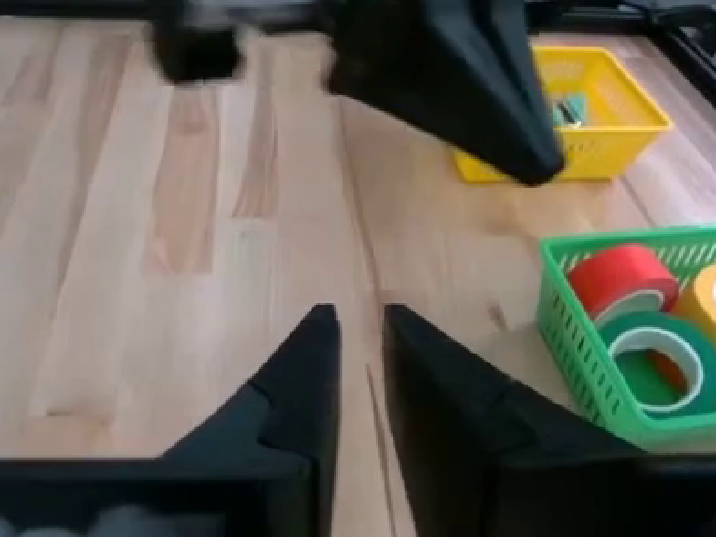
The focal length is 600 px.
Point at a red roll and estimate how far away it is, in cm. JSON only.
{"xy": [621, 282], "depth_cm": 30.4}
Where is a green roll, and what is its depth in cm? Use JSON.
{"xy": [642, 331], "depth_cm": 30.3}
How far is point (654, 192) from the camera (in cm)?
44.9
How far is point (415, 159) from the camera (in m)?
0.458
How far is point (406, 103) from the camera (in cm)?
19.2
